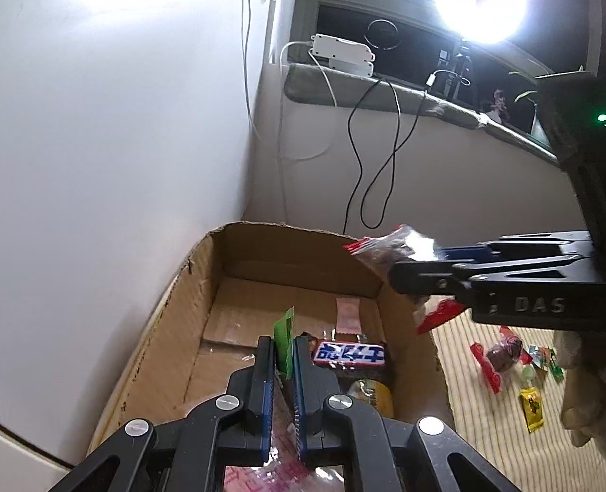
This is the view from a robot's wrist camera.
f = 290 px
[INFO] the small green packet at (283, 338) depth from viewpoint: 11.1 centimetres
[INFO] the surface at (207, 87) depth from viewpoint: 28.4 centimetres
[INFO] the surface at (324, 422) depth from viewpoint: 7.2 centimetres
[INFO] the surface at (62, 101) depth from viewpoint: 9.6 centimetres
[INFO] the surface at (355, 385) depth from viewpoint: 18.6 centimetres
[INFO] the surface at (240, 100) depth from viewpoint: 42.5 centimetres
